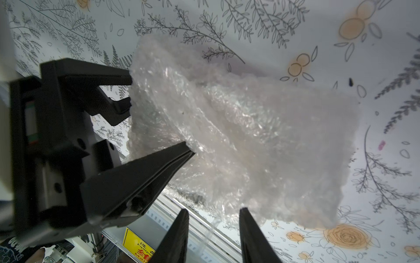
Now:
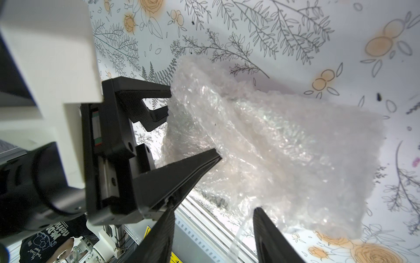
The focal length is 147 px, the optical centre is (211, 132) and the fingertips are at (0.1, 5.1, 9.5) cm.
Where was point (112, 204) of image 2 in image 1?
[55, 216]
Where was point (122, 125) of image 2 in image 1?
[68, 117]
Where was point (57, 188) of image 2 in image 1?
out of view
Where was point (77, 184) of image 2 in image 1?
[3, 195]
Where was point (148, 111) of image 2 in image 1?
[109, 101]
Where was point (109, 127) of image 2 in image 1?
[49, 120]
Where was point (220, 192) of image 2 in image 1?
[195, 189]
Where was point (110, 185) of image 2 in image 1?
[51, 193]
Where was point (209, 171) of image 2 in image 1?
[183, 166]
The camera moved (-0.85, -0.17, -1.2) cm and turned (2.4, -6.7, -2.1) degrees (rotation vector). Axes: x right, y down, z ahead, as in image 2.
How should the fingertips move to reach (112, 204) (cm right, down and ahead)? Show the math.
In image 1: (55, 216)
Lens distortion: small
With the camera's turn undone = (55, 216) rotated by (-2.4, 6.7, 2.1) degrees = (82, 210)
Parallax in x = 82 - 112 = -30 px
Pixels from centre = 82 - 211 = -129 px
Depth = (focal length × move right - pixels from centre × move ahead) / parallax = (147 × (-0.85) - (-129) × (-1.2)) / (-30) = (-124.95 - 154.8) / (-30) = -279.75 / (-30) = 9.3 cm
Right of the camera ≈ -6.3 cm
Down from the camera ≈ 4.2 cm
Offset = (right, down, depth) - fingertips = (-6.3, 4.2, 9.3) - (0.1, 5.1, 9.5) = (-6.4, -0.9, -0.2) cm
Is that point where the fingertips would close? no
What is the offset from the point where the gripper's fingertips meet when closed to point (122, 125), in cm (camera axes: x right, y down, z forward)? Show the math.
In image 1: (68, 117)
Lens distortion: small
With the camera's turn undone = (68, 117) rotated by (-2.4, 6.7, 2.1) degrees = (99, 120)
Parallax in x = 99 - 122 = -23 px
Pixels from centre = 99 - 211 = -112 px
Depth = (focal length × move right - pixels from centre × move ahead) / parallax = (147 × (-0.85) - (-112) × (-1.2)) / (-23) = (-124.95 - 134.4) / (-23) = -259.35 / (-23) = 11.3 cm
Right of the camera = (x - centre x) × depth / focal length = (122 - 211) × 11.3 / 147 = -6.8 cm
Down from the camera = (y - centre y) × depth / focal length = (125 - 132) × 11.3 / 147 = -0.5 cm
Offset = (right, down, depth) - fingertips = (-6.8, -0.5, 11.3) - (0.1, 5.1, 9.5) = (-6.9, -5.6, 1.8) cm
Is that point where the fingertips would close? no
